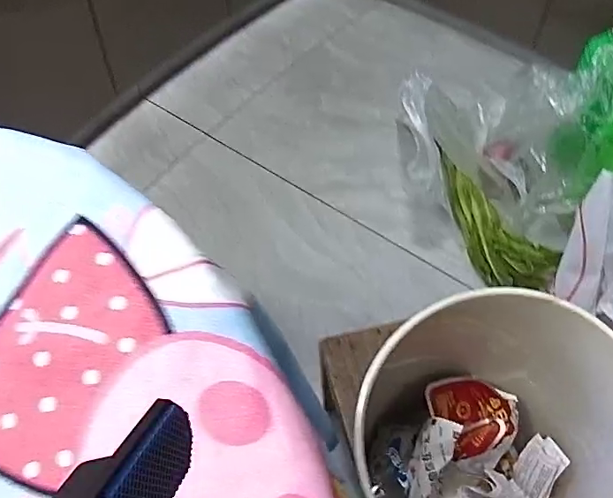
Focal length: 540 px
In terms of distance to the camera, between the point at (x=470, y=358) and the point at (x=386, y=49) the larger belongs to the point at (x=386, y=49).
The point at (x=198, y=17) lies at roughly 112.4 cm from the camera.
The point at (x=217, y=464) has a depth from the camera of 19.3 cm.
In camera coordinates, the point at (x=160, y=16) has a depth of 103.3 cm.
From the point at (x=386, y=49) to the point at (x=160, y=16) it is 53.0 cm.
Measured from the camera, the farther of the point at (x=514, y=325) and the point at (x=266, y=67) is the point at (x=266, y=67).
